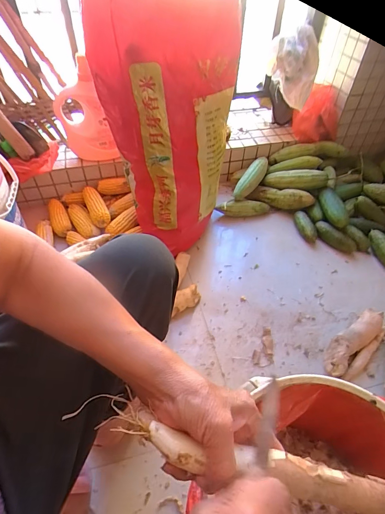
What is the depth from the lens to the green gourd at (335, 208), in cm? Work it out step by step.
Edge pixels: (323, 188), (343, 228)
True size across the view ≈ 14.8 cm
Size in the image = √((343 - 323)² + (228 - 188)²) = 45 px
Focal length ≈ 310 px
Depth = focal length · true size / size in the image = 310 · 14.8 / 45 = 102.0 cm
